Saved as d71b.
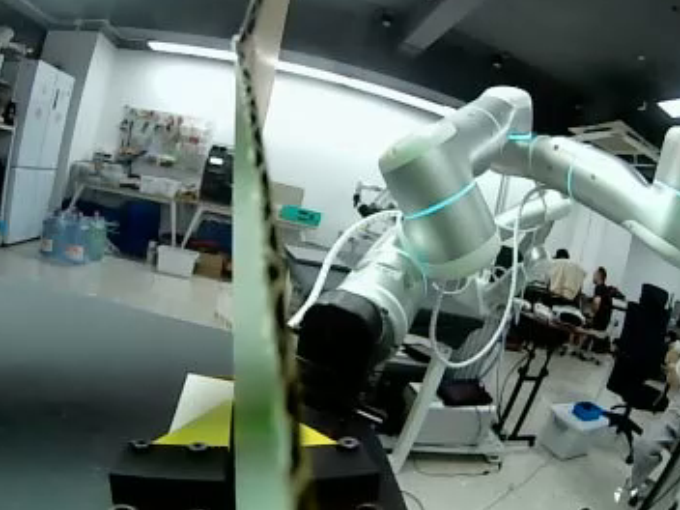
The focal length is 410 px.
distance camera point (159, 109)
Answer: Relative to the camera, point (159, 109) sits at a depth of 4.44 m.
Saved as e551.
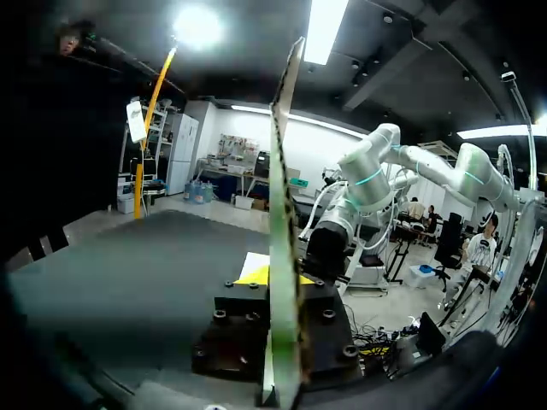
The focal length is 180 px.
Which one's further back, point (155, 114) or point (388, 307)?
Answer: For point (155, 114) versus point (388, 307), the deeper object is point (155, 114).
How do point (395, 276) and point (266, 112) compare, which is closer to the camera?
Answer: Of the two, point (395, 276) and point (266, 112), the one nearest the camera is point (395, 276).
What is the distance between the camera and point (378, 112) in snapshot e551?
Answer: Relative to the camera, point (378, 112) in snapshot e551 sits at a depth of 4.07 m.
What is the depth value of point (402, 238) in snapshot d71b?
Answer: From where the picture was taken, point (402, 238) in snapshot d71b is about 0.51 m away.
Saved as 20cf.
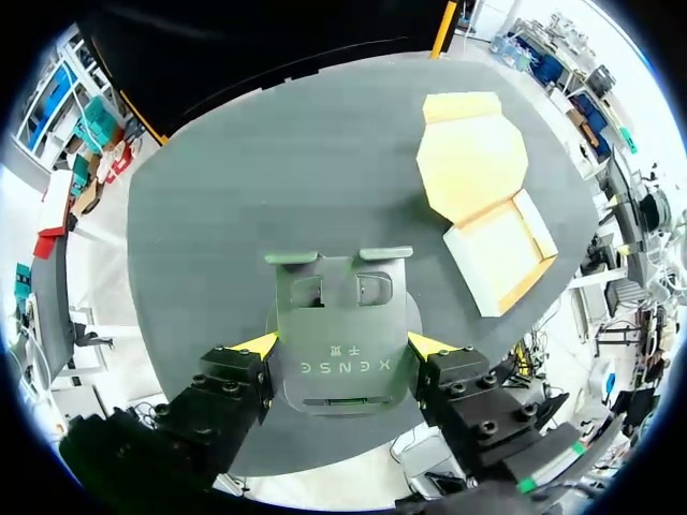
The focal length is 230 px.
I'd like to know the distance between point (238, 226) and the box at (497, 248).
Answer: The Euclidean distance from point (238, 226) to the box at (497, 248) measures 0.41 m.
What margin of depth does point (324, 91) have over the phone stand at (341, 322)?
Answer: Point (324, 91) is more remote from the camera than the phone stand at (341, 322) by 0.29 m.
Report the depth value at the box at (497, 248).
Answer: The distance between the lens and the box at (497, 248) is 0.31 m.
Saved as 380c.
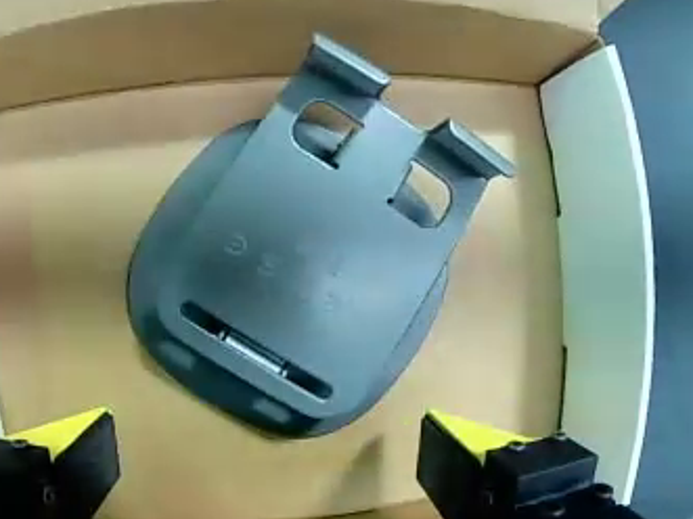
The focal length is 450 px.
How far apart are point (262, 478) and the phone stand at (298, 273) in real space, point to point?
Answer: Measured in 3D, the distance from point (262, 478) to the phone stand at (298, 273) is 0.07 m.
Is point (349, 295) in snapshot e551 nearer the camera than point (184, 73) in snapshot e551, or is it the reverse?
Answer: Between point (349, 295) in snapshot e551 and point (184, 73) in snapshot e551, the one more in the foreground is point (349, 295) in snapshot e551.
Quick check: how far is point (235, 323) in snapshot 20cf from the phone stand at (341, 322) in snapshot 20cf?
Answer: The actual distance between point (235, 323) in snapshot 20cf and the phone stand at (341, 322) in snapshot 20cf is close to 0.24 m.
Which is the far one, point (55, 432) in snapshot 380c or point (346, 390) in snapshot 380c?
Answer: Of point (55, 432) in snapshot 380c and point (346, 390) in snapshot 380c, the more distant from the viewpoint is point (346, 390) in snapshot 380c.
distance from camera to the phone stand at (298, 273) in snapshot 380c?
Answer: The depth of the phone stand at (298, 273) in snapshot 380c is 0.10 m.
